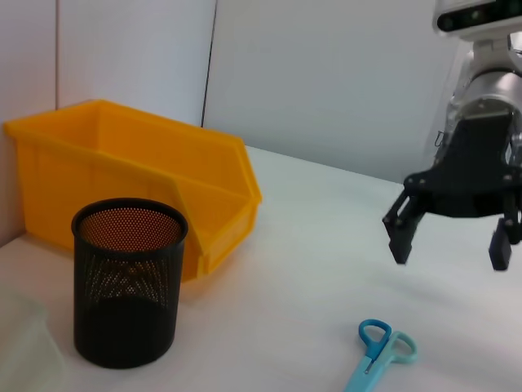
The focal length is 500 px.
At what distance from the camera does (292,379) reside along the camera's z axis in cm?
39.0

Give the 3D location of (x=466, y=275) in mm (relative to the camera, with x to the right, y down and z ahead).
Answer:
(244, 90, 579)

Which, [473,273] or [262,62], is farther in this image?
[262,62]

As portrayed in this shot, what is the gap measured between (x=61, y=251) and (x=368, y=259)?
1.096ft

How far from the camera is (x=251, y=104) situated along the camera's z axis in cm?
88.9

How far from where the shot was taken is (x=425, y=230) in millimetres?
673

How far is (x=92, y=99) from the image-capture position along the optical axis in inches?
22.79

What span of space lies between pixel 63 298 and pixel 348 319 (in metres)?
0.259

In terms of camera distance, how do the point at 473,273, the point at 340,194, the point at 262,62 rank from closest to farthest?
the point at 473,273 → the point at 340,194 → the point at 262,62

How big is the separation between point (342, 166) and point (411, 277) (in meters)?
0.362

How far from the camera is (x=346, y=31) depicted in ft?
2.605

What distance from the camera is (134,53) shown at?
63.5 centimetres

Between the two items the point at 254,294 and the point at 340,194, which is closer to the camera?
the point at 254,294

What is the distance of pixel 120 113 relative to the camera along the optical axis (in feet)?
1.840

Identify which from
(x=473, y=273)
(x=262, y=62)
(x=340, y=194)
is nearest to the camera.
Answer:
(x=473, y=273)

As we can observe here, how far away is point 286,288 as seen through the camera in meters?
0.499

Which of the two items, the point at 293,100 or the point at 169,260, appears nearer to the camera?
the point at 169,260

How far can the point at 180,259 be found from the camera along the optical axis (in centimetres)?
36.6

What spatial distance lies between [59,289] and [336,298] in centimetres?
26.1

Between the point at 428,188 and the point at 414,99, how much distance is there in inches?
19.37

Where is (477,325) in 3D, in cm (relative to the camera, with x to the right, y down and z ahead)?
(21.8, 12.6, 49.4)

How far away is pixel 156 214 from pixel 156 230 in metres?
0.014

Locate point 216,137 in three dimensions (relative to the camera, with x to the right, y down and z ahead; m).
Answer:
(-0.041, -0.065, 0.526)
